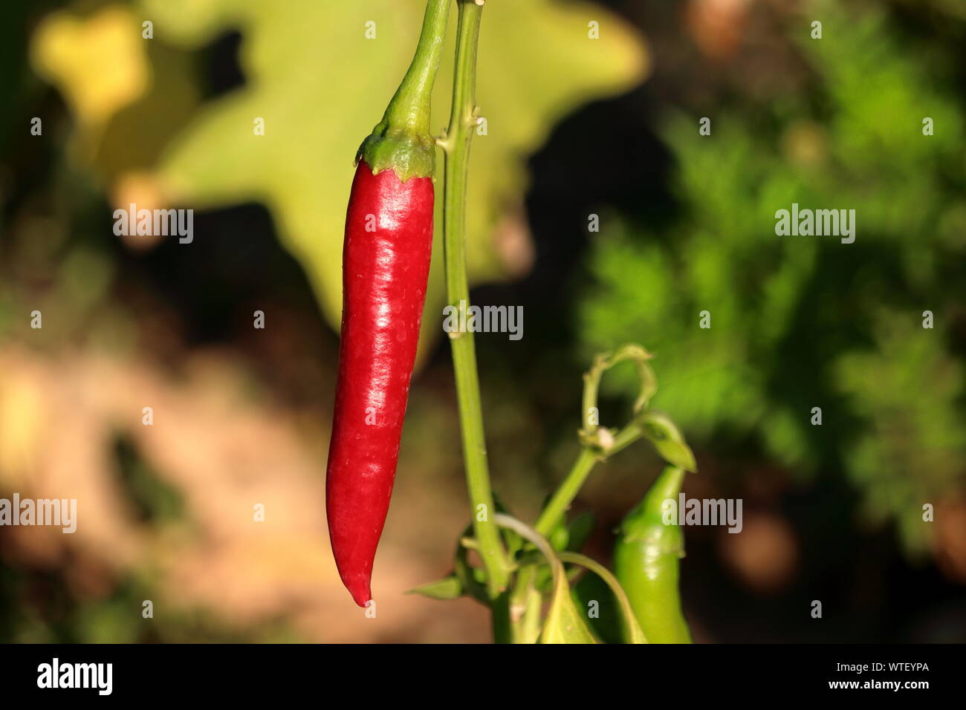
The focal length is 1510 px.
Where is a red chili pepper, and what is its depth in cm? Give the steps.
Location: (376, 362)
Endpoints: (353, 597), (391, 172)
Size in pixels = sqrt((391 - 353)**2 + (597 - 172)**2) = 427 px
Real size ~ 7.8 cm
Depth = focal length * real size / size in pixels = 1510 * 7.8 / 427 = 27.6 cm
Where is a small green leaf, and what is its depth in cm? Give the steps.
Location: (560, 597)
Endpoints: (510, 516), (576, 642)
Size in pixels = sqrt((576 - 510)**2 + (642 - 516)**2) = 142 px
Real size ~ 2.8 cm
Depth = focal length * real size / size in pixels = 1510 * 2.8 / 142 = 29.8 cm
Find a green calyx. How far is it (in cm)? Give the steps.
Location: (399, 151)
Endpoints: (362, 144), (435, 160)
Size in pixels = sqrt((435 - 362)**2 + (160 - 144)**2) = 75 px
Real size ~ 1.3 cm
Depth = focal length * real size / size in pixels = 1510 * 1.3 / 75 = 26.2 cm
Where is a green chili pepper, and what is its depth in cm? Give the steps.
Location: (654, 562)
Endpoints: (656, 642), (662, 471)
Size in pixels = sqrt((662 - 656)**2 + (642 - 471)**2) = 171 px
Real size ~ 3.6 cm
Depth = focal length * real size / size in pixels = 1510 * 3.6 / 171 = 31.8 cm
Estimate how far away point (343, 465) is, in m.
0.282
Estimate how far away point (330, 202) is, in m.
0.418
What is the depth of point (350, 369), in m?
0.277
